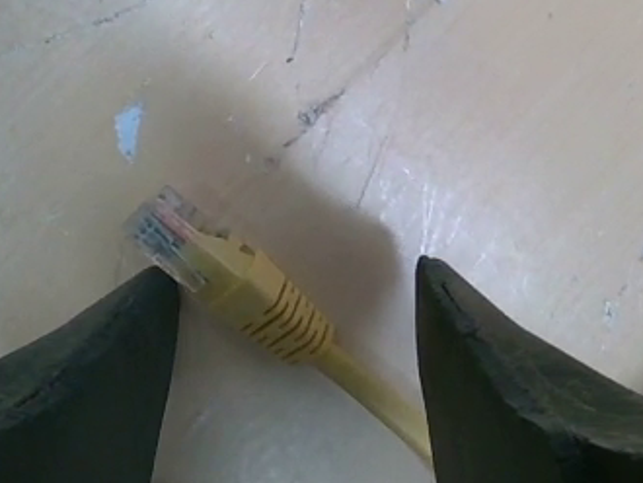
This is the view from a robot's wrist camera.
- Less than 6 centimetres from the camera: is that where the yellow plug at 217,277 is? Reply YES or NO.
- NO
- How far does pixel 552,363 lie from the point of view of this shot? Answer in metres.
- Looks like 0.096 metres.
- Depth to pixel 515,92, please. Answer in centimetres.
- Roughly 15.7 centimetres.
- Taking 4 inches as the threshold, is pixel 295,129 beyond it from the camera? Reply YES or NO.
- YES
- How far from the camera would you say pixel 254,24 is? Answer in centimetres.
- I'd estimate 14.4 centimetres.
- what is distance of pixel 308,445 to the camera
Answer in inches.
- That's 6.4 inches.
